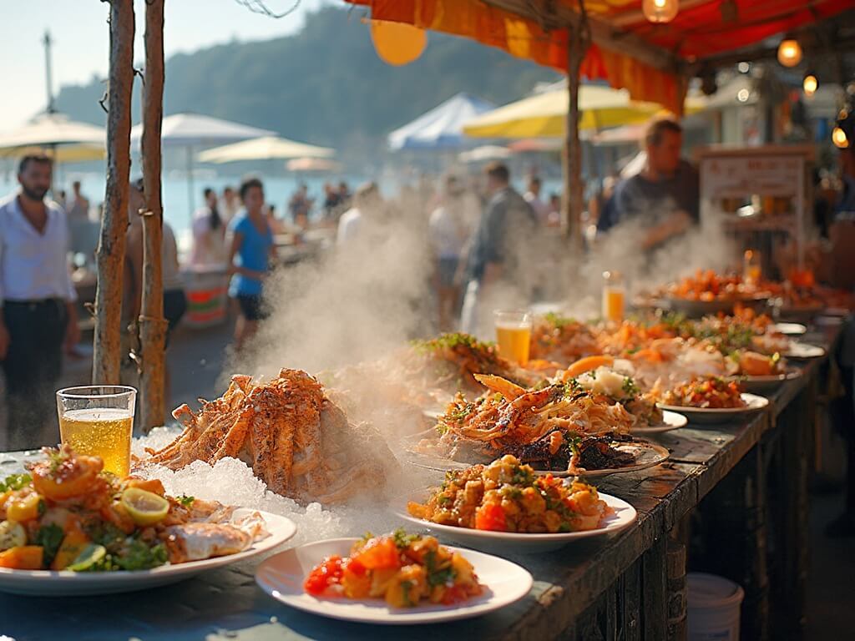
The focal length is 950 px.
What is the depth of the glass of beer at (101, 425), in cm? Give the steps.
Edge pixels: (118, 385), (118, 476)
Real span ~ 18.7 cm
Span in pixels = 476 - 385 = 91 px
Distance from the camera = focal length * real span / span in pixels = 950 * 18.7 / 91 = 195.2 cm
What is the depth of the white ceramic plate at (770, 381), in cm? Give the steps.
Edge pixels: (735, 381), (799, 374)
Real span ~ 23.8 cm
Span in pixels = sqrt((799 - 735)**2 + (381 - 374)**2) = 64 px
Distance from the camera = focal length * real span / span in pixels = 950 * 23.8 / 64 = 353.3 cm
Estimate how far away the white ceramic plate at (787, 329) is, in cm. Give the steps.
Edge pixels: (772, 327), (807, 329)
Real span ~ 17.8 cm
Span in pixels = sqrt((807 - 772)**2 + (329 - 327)**2) = 35 px
Distance from the camera = focal length * real span / span in pixels = 950 * 17.8 / 35 = 483.1 cm
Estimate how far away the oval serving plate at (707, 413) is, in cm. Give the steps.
Edge pixels: (662, 410), (764, 397)
Real span ~ 32.1 cm
Span in pixels = sqrt((764 - 662)**2 + (410 - 397)**2) = 103 px
Distance from the camera = focal length * real span / span in pixels = 950 * 32.1 / 103 = 296.1 cm
